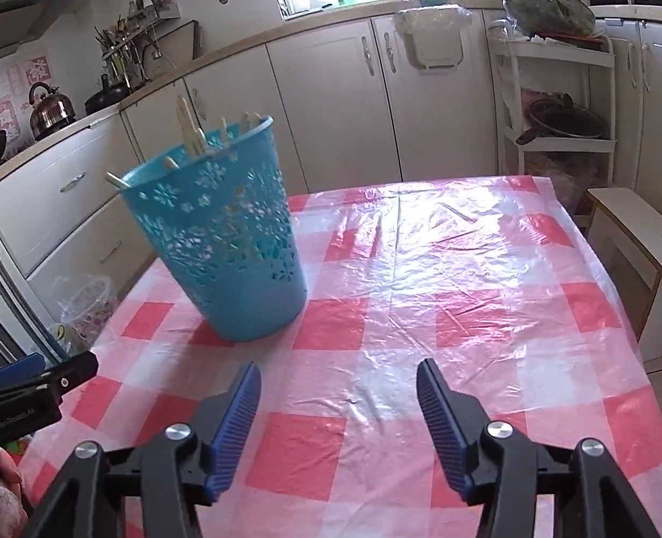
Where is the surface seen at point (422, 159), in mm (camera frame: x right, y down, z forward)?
(332, -402, 1129)

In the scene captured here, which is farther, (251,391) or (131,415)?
(131,415)

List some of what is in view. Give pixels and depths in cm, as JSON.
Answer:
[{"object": "cloth", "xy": [447, 302], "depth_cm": 25.1}, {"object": "basket", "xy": [227, 248], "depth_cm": 21.4}]

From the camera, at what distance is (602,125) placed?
2.318 feet

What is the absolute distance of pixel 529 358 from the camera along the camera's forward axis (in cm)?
18.5

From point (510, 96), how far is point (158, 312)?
103.1 cm

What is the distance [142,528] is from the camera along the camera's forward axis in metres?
0.139

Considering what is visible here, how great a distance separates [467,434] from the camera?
0.073 metres

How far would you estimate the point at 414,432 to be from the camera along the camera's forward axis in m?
0.172

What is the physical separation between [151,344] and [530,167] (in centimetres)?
102.6

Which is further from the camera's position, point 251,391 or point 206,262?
point 206,262

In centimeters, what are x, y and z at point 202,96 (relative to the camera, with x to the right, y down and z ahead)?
(-50.6, -68.2, 110.3)

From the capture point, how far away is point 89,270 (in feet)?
3.374

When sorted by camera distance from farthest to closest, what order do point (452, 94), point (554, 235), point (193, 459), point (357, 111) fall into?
1. point (357, 111)
2. point (452, 94)
3. point (554, 235)
4. point (193, 459)

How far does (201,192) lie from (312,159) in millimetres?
1094

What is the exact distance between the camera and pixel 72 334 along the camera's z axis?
0.747m

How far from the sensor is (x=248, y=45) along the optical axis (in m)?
0.960

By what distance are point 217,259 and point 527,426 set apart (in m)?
0.223
